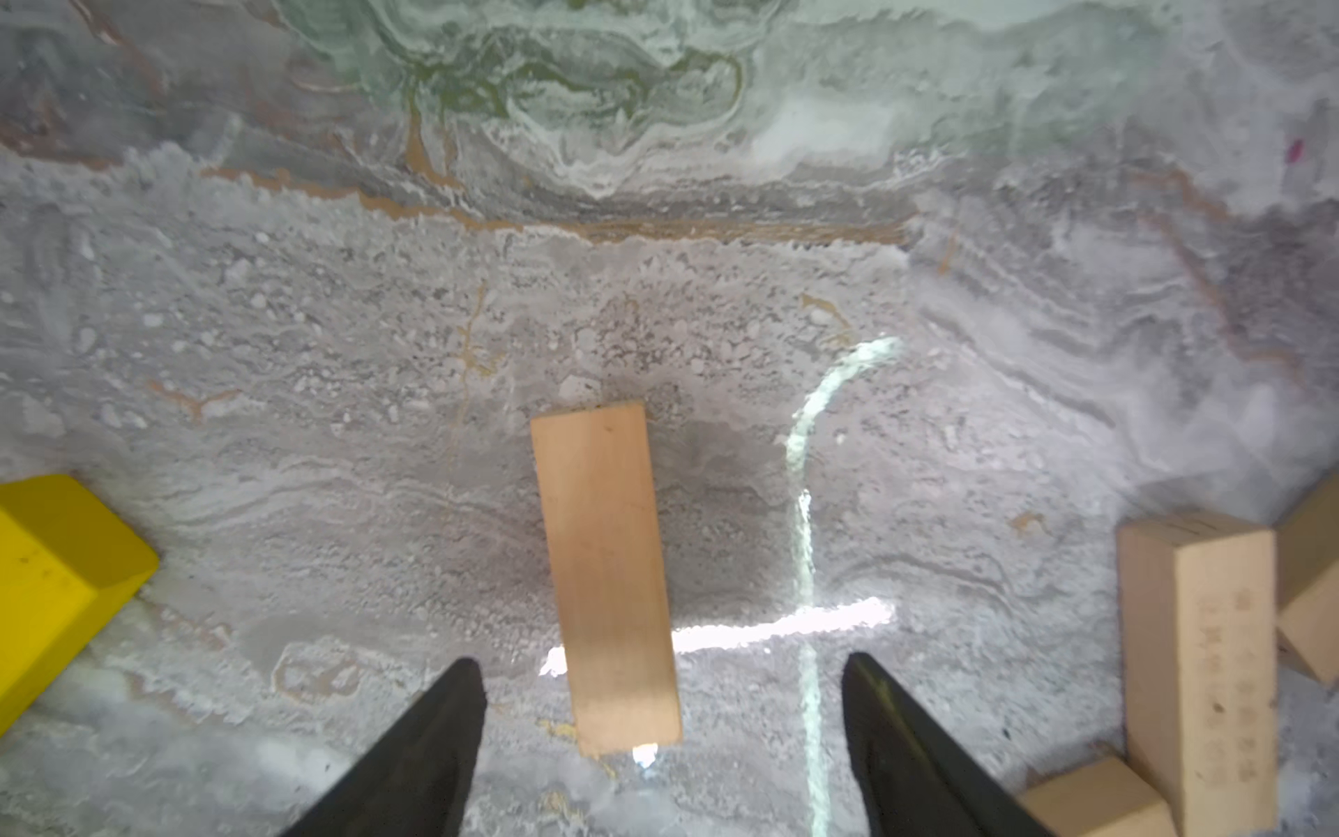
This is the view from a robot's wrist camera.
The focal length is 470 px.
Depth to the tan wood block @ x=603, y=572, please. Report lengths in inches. The camera is 4.1 inches from the tan wood block @ x=603, y=572.
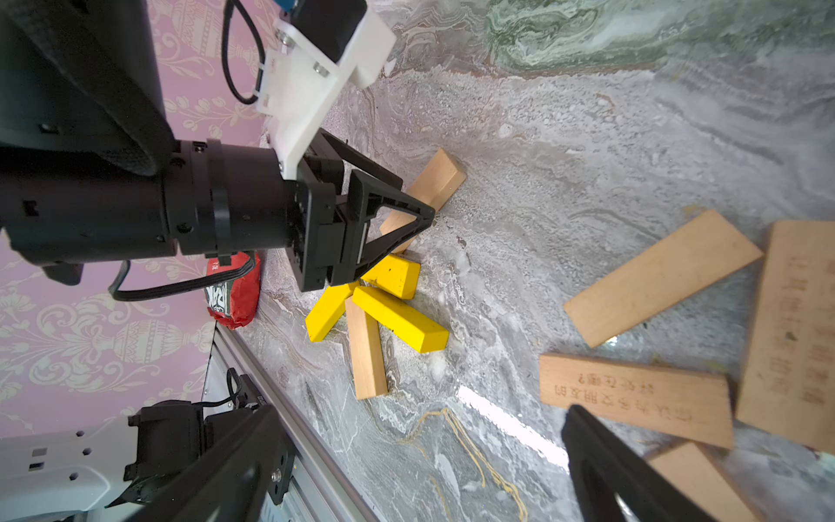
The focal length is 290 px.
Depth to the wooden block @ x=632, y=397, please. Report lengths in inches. The camera is 5.4 inches from the wooden block @ x=632, y=397.
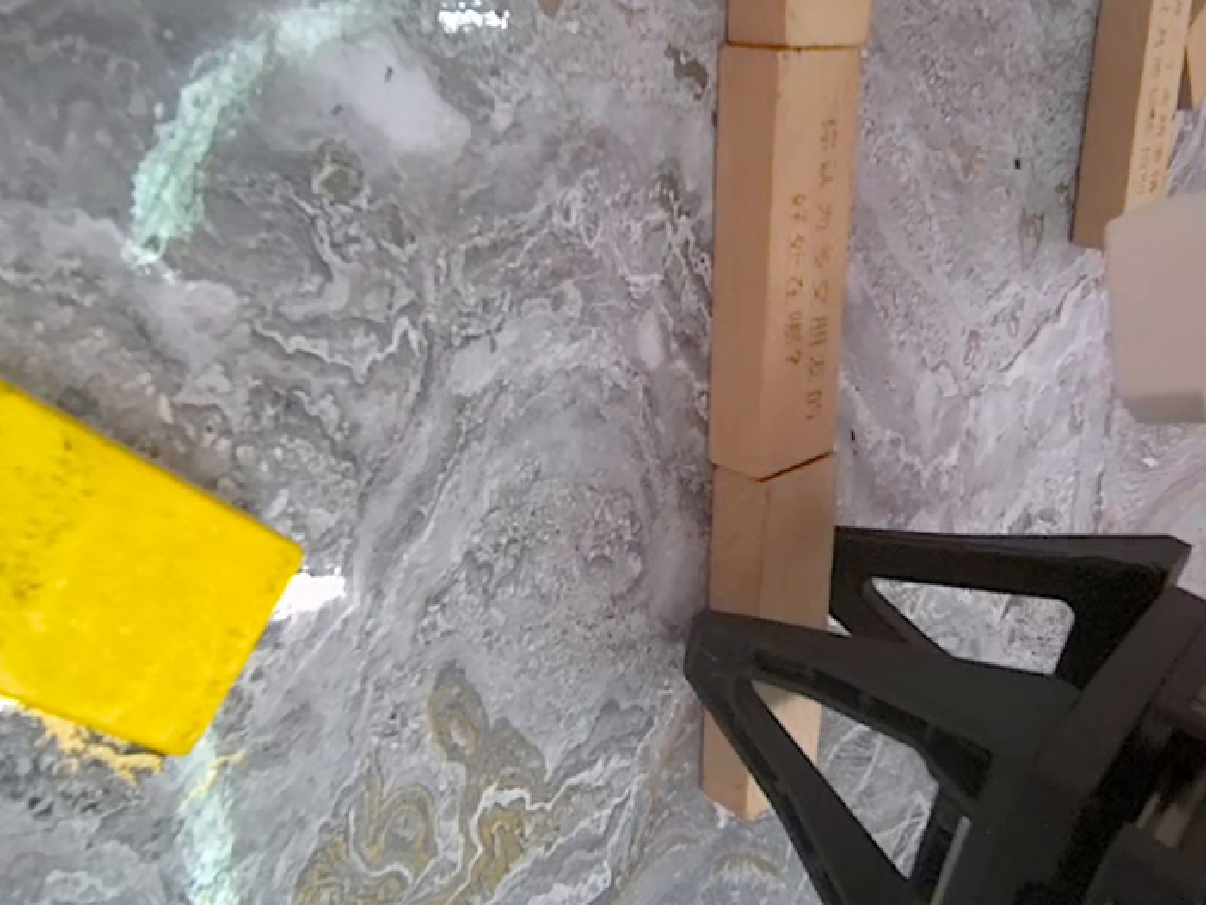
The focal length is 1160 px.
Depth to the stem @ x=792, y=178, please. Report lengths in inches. The camera is 8.3 inches from the stem @ x=792, y=178.
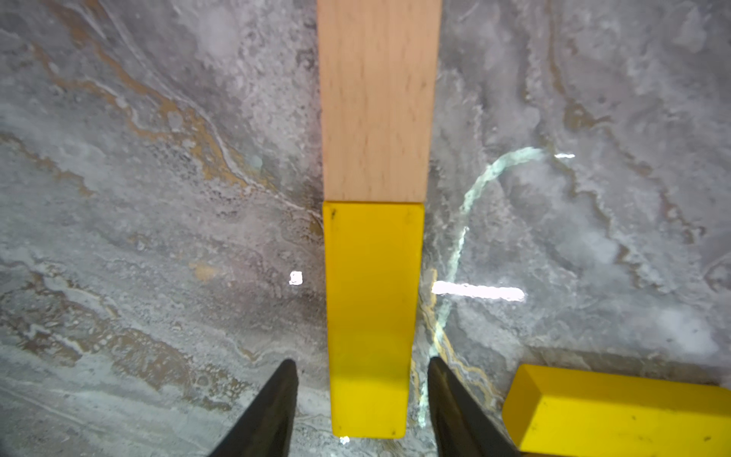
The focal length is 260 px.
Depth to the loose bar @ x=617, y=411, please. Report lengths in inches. The camera is 3.8 inches from the loose bar @ x=617, y=411.
